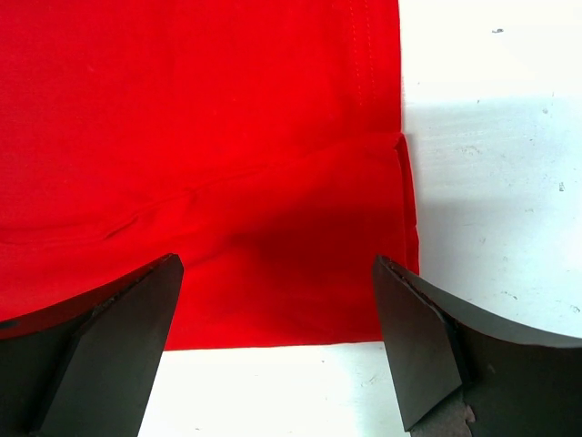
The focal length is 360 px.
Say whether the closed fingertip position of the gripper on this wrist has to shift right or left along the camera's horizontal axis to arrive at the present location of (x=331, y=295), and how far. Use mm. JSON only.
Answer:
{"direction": "right", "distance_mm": 29}

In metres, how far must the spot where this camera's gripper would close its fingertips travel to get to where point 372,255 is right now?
0.06

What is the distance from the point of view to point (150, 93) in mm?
182

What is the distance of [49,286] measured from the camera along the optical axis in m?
0.25

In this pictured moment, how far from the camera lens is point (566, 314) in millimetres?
179

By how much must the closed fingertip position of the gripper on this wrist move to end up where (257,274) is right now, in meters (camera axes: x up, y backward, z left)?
(-0.013, -0.062, 0.014)

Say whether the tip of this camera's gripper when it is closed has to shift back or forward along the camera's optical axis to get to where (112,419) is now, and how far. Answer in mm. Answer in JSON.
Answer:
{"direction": "back", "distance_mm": 56}

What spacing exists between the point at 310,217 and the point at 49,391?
5.44 inches

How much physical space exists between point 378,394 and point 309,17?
0.715 feet

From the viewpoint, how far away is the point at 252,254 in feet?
0.68

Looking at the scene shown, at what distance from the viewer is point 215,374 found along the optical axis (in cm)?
25.4

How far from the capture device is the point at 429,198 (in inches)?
6.79

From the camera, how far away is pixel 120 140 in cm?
19.7

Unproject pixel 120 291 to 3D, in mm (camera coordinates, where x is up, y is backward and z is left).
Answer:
(-19, -99, 48)

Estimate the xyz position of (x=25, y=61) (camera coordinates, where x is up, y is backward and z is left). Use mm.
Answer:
(88, -191, 144)

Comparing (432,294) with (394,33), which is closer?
(432,294)

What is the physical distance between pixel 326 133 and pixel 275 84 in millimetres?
33

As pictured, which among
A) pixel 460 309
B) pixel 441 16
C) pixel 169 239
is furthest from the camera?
pixel 169 239

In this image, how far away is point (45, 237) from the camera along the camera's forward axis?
23.7 cm

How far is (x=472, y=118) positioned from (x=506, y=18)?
39mm

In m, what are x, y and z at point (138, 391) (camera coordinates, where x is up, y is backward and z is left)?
(-0.051, -0.109, 0.047)

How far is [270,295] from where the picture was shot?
214 mm

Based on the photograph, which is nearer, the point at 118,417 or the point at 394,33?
the point at 118,417

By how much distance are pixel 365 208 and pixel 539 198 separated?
0.08m

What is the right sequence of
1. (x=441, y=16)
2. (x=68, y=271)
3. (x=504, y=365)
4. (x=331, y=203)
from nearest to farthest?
(x=504, y=365)
(x=441, y=16)
(x=331, y=203)
(x=68, y=271)

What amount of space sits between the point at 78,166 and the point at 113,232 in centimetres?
4.4

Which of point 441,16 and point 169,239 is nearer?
point 441,16
